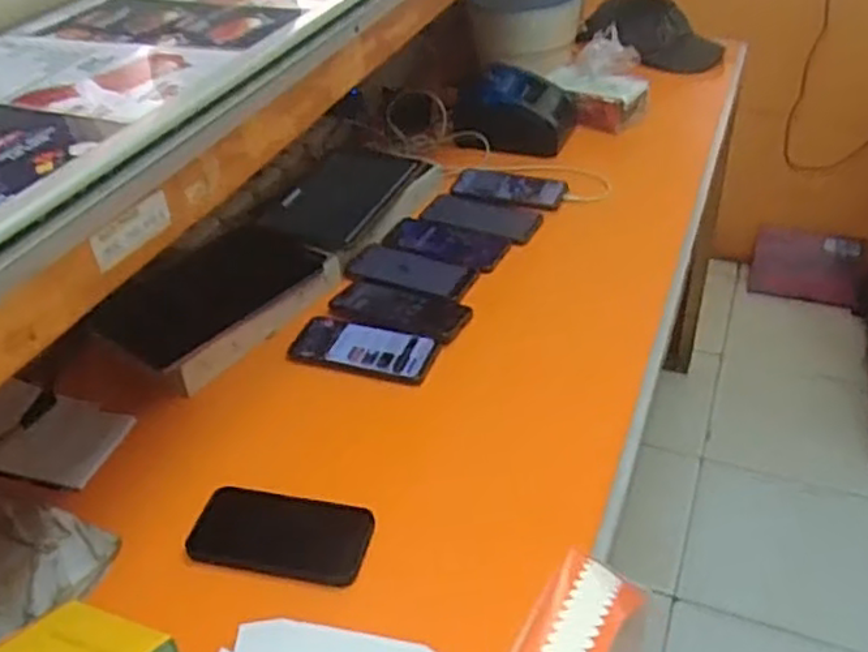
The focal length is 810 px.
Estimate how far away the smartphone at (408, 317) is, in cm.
103.5
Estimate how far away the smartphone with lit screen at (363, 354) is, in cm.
97.5
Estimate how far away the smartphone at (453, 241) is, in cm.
115.6
